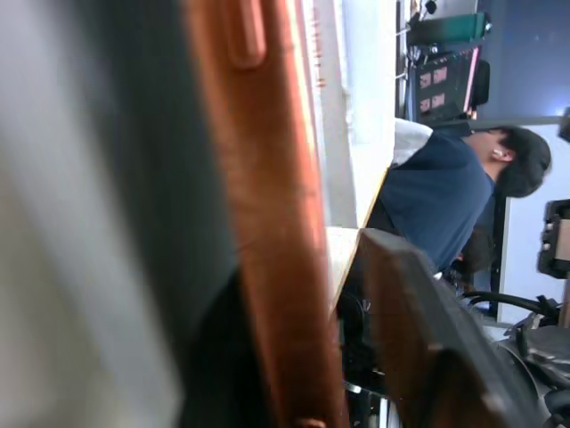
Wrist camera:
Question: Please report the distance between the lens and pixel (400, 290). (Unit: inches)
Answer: 2.7 inches

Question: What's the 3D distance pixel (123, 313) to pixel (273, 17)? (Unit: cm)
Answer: 6.8 centimeters

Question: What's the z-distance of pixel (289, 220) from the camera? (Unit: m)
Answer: 0.055 meters

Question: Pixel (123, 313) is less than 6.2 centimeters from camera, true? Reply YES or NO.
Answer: NO

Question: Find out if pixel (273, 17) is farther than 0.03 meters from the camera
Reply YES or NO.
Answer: YES

